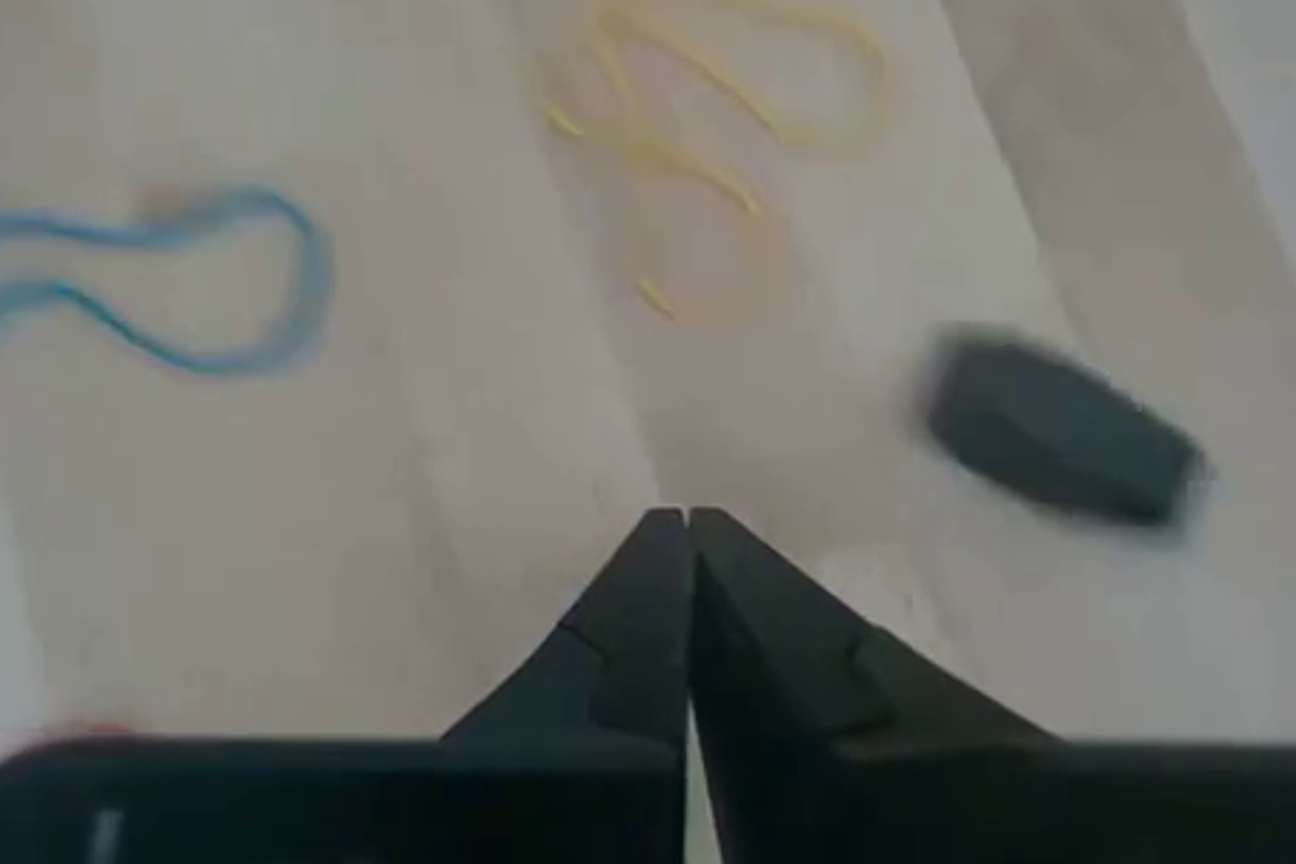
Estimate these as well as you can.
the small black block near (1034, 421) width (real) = 2.7 cm
